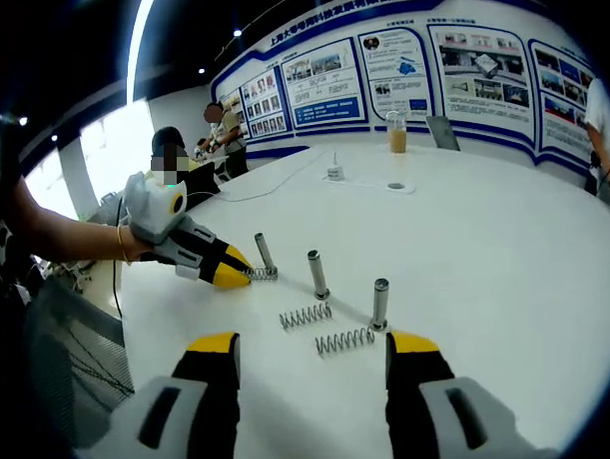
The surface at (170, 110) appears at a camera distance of 3.33m.
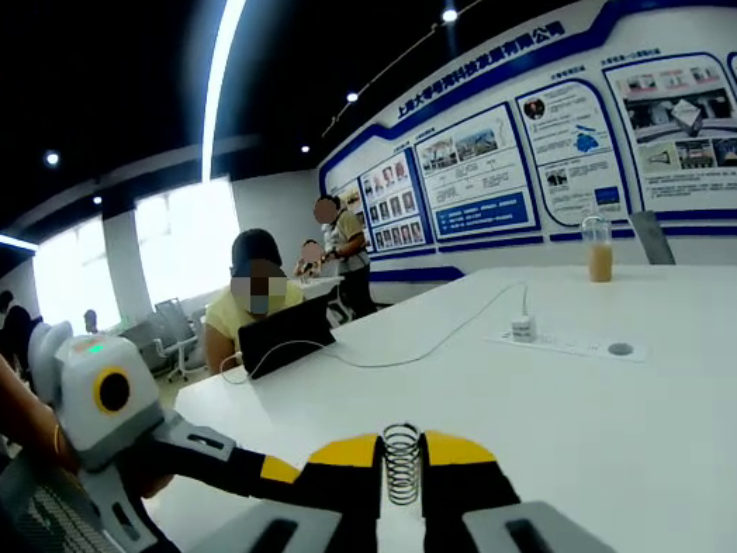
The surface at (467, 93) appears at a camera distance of 2.13m.
